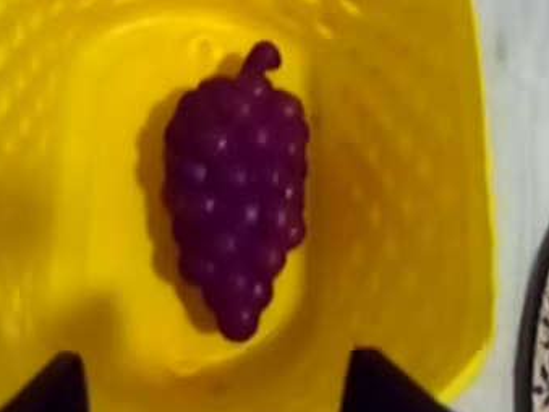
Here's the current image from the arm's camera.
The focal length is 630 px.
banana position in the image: Not visible
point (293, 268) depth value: 311 millimetres
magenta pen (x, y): Magenta pen not found
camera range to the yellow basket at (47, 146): 285 millimetres
